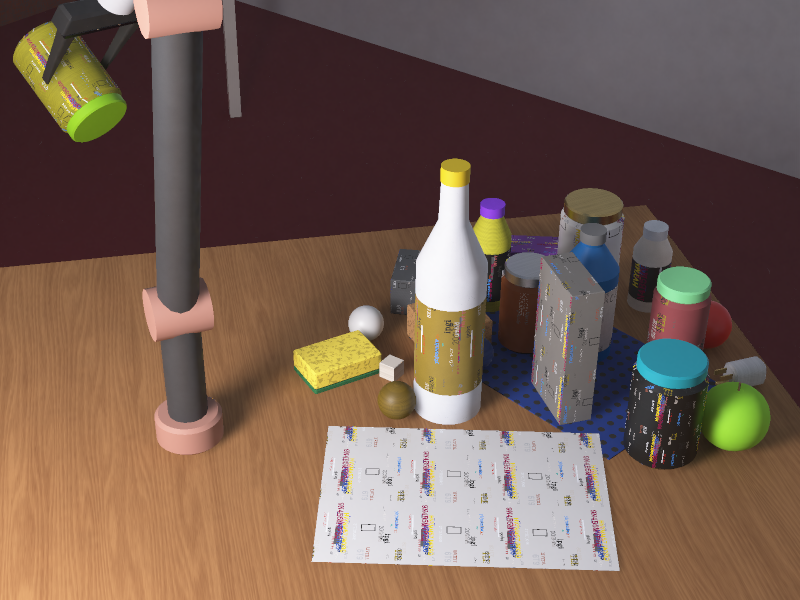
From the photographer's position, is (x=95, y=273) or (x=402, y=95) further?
(x=402, y=95)

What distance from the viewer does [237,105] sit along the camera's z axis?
4174 millimetres

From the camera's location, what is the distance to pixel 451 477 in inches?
54.33

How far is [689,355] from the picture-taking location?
53.51 inches

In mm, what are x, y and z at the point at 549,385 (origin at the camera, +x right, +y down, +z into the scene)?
(166, 95, 1466)

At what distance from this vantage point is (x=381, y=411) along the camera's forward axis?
145.3 centimetres

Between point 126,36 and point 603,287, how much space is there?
682 mm

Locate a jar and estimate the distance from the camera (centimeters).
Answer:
[666, 404], 134.1 centimeters

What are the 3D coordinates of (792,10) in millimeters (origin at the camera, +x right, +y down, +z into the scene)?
(1096, -808, 3679)

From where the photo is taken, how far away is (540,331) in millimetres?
1467

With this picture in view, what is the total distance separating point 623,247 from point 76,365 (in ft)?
2.419

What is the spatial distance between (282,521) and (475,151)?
2.798m

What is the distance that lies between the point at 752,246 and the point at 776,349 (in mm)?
486

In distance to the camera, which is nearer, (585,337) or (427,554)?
(427,554)

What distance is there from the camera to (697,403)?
1.349m

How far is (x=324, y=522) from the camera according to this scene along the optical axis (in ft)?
4.333

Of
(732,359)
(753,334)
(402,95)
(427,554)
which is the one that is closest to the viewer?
(427,554)

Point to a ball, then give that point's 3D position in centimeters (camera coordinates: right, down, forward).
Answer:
(396, 400), at (-0.4, 11.0, 143.7)

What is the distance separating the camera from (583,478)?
1.381 meters
